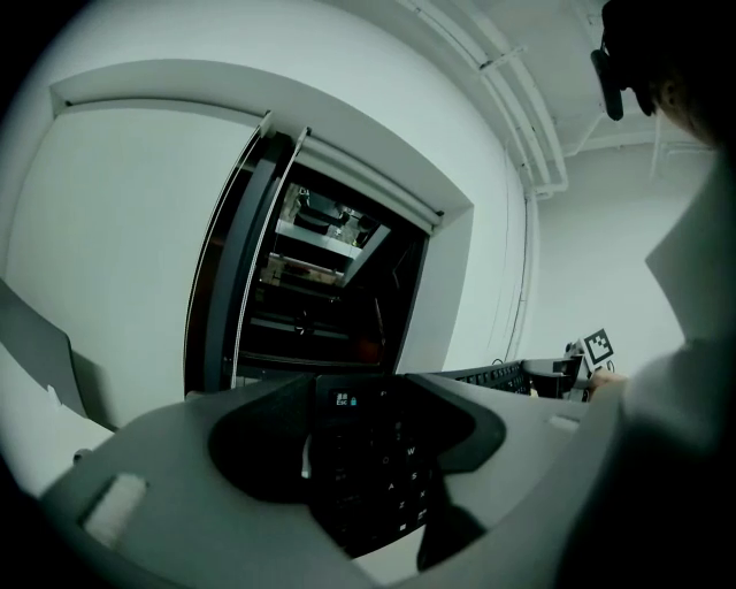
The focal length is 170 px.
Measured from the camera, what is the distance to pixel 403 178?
0.640 m

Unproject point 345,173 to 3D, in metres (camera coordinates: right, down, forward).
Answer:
(-0.073, -0.443, 0.585)

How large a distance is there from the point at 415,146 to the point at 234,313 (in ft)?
2.647

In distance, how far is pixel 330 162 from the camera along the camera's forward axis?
1.798 ft

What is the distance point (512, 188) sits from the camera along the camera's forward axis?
3.398 ft

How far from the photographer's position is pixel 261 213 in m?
0.477

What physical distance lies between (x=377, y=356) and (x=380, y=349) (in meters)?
0.040

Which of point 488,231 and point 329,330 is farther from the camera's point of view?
point 329,330

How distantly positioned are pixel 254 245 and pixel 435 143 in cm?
75.8

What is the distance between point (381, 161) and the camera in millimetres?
571

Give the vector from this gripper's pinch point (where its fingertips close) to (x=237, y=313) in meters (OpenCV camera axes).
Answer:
(-0.421, 0.024, 0.377)

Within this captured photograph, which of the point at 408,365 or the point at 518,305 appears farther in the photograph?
the point at 518,305

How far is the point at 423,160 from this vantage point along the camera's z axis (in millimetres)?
515

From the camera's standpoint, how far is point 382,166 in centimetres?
59.4

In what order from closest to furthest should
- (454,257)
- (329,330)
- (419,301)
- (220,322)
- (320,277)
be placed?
1. (220,322)
2. (454,257)
3. (419,301)
4. (329,330)
5. (320,277)

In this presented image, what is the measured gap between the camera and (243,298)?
1.535 ft

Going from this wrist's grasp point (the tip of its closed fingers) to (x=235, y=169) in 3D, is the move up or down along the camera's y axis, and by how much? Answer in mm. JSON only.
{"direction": "up", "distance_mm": 411}

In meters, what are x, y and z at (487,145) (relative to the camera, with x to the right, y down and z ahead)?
(0.811, -0.959, 0.807)

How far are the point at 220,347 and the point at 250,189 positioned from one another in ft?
1.639

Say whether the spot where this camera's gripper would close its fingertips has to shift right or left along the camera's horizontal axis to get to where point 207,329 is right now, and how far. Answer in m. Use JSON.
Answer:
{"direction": "left", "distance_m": 0.479}

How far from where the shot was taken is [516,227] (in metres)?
1.077

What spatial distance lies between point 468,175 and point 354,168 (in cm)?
53.0

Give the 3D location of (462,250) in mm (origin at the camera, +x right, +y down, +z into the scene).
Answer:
(418, -169, 674)

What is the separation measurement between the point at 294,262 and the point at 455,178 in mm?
1509

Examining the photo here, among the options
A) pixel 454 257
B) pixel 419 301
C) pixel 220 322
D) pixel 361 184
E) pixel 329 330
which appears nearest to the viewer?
pixel 220 322

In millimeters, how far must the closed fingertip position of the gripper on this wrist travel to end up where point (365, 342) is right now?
968

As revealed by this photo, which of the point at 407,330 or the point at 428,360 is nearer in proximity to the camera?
the point at 428,360
